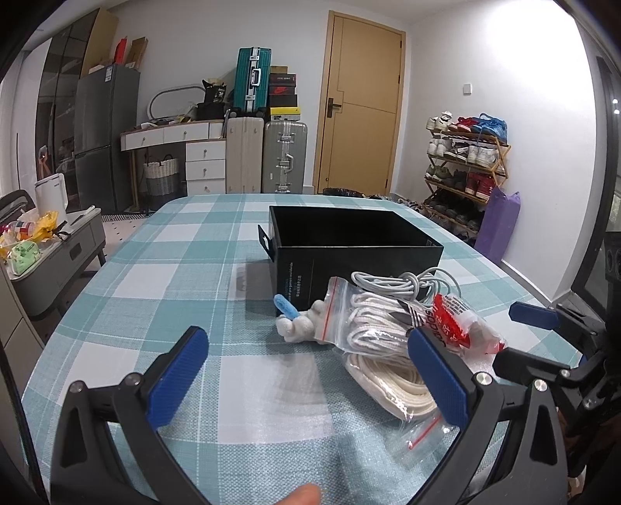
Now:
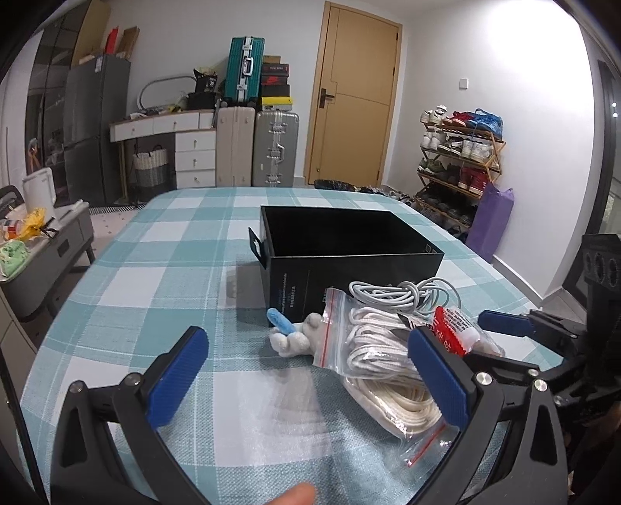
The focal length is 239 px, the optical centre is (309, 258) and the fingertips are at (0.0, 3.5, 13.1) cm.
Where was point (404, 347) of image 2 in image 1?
[403, 328]
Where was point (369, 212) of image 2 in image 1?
[372, 212]
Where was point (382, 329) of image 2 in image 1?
[382, 312]
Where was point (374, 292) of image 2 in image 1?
[375, 280]
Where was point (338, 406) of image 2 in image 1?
[340, 389]
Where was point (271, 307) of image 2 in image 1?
[278, 293]
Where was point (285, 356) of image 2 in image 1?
[290, 340]
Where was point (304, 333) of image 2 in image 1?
[308, 317]
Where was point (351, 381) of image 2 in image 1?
[352, 362]
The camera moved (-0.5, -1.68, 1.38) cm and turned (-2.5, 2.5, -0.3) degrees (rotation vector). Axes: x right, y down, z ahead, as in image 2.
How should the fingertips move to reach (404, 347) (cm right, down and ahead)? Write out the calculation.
Match in image 1: (403, 328)
Lens distortion: too large to triangulate
Depth by eye ≈ 14.2 cm
Right of the camera ≈ 6.3 cm
Down from the camera ≈ 5.9 cm
From the fingertips = (right, down, depth) - fingertips = (6.3, 5.9, 14.2) - (0.0, 3.5, 13.1) = (6.3, 2.4, 1.1) cm
Between the fingers? no
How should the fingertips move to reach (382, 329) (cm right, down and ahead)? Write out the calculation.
Match in image 1: (382, 312)
Lens distortion: too large to triangulate
Depth by eye ≈ 15.0 cm
Right of the camera ≈ 4.9 cm
Down from the camera ≈ 4.8 cm
From the fingertips = (right, down, depth) - fingertips = (4.9, 4.8, 15.0) - (0.0, 3.5, 13.1) = (4.9, 1.3, 1.9) cm
Between the fingers? maybe
